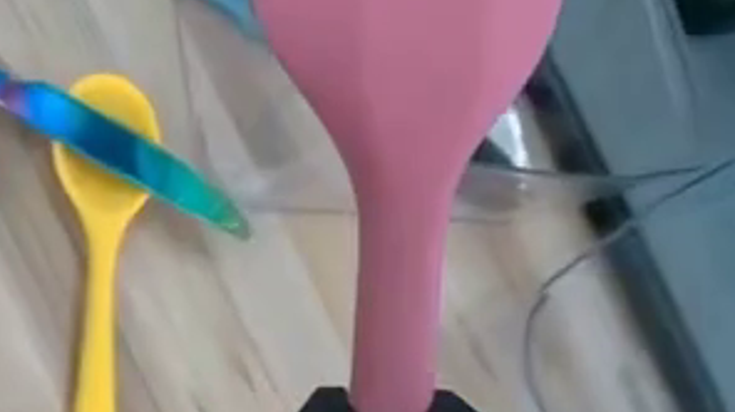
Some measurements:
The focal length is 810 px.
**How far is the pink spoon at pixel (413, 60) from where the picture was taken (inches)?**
3.8

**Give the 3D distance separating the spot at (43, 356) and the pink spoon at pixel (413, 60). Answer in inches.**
9.4

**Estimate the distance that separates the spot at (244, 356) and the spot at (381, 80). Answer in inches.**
10.3

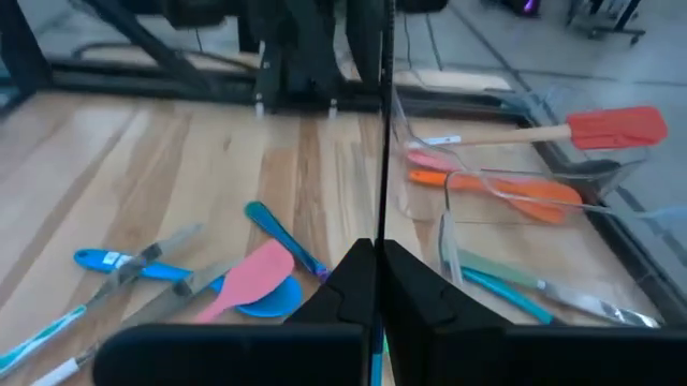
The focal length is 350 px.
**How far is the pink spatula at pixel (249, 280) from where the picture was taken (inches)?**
11.5

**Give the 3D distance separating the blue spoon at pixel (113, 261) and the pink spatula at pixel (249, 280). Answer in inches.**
4.7

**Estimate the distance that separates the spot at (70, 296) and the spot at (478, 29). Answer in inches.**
163.2

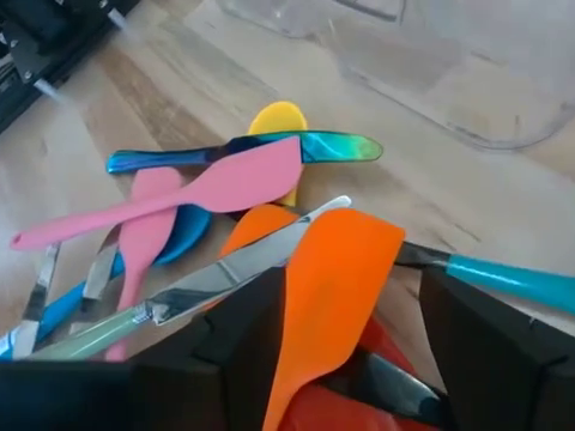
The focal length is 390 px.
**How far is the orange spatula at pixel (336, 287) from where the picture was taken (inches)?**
5.7

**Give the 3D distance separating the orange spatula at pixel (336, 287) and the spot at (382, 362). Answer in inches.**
1.3

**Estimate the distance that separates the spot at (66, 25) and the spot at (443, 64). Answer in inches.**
15.8

